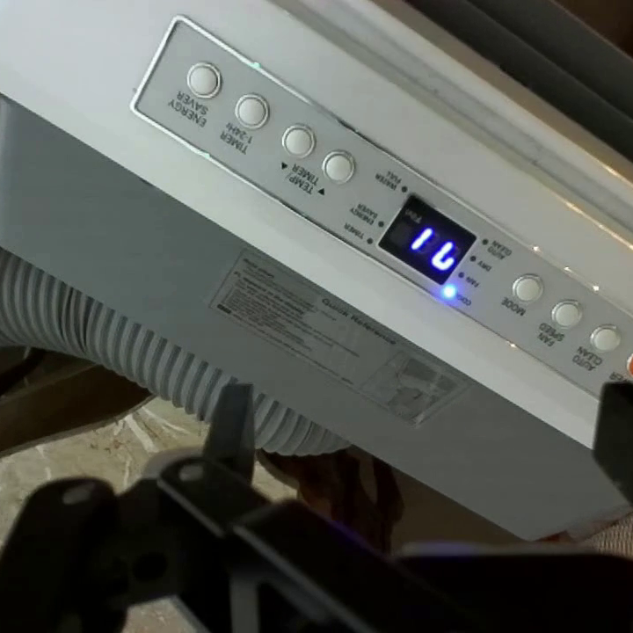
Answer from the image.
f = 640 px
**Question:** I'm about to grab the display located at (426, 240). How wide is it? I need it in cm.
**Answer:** It measures about 3.9 centimeters.

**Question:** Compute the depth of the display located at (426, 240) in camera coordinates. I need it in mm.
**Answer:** Maybe 319 millimeters.

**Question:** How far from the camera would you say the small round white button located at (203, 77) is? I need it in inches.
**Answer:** It's 11.6 inches away.

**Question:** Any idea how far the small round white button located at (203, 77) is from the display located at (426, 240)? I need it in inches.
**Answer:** Best guess: 5.1 inches.

